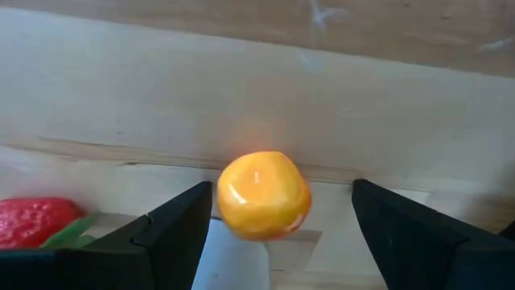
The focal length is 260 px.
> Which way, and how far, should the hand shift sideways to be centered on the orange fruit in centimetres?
Left: 1.0 cm.
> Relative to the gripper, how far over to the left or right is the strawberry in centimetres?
Left: 9.8 cm.
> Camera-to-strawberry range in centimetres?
Roughly 9.9 cm.
